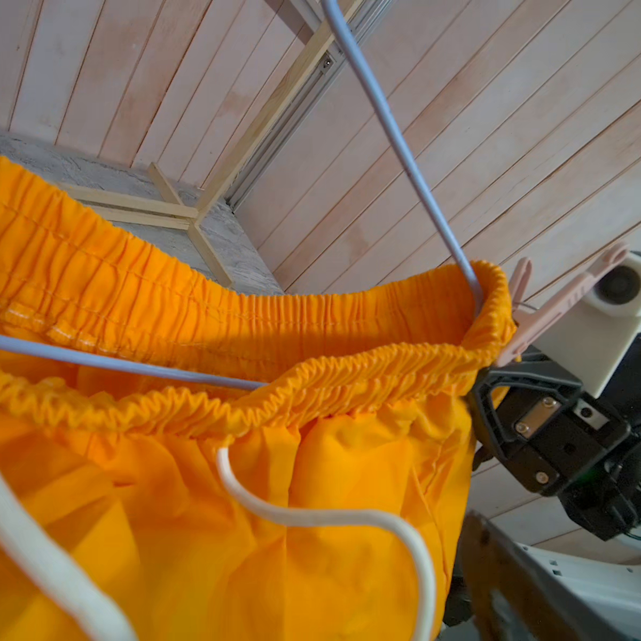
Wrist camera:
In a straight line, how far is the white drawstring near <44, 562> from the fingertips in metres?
about 0.057 m
